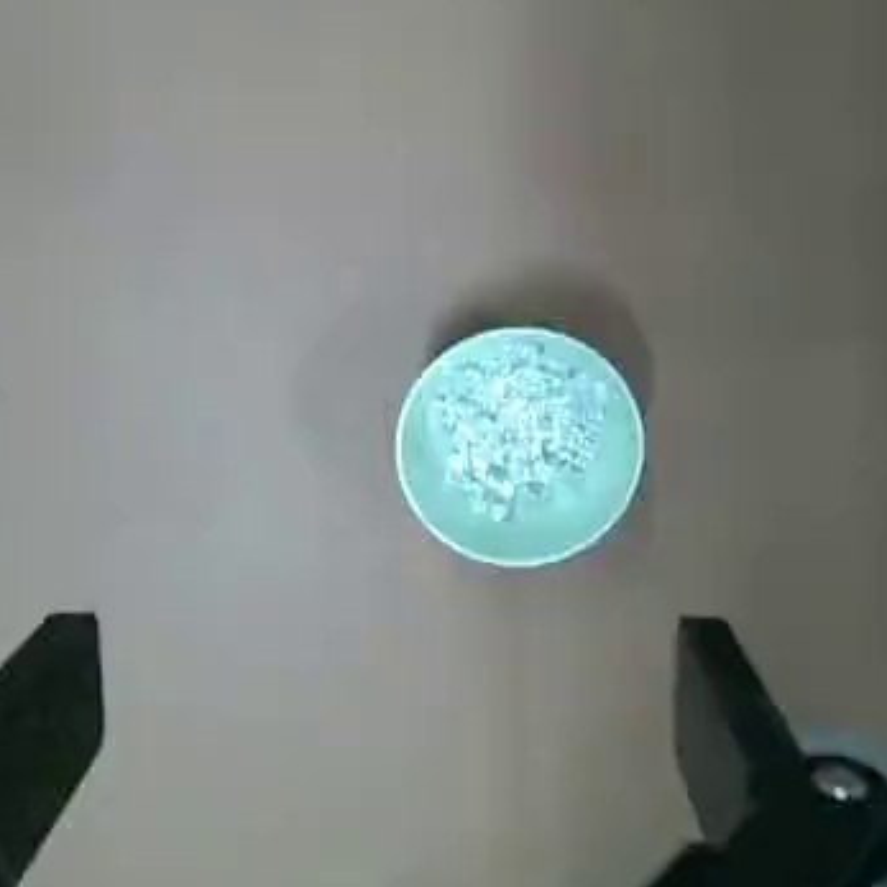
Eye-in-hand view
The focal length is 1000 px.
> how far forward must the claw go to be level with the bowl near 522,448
0.410m in the pointing direction.
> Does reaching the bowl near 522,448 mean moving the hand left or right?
My answer: right.
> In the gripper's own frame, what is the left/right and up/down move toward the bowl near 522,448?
Move the gripper 0.045m to the right and 0.081m down.
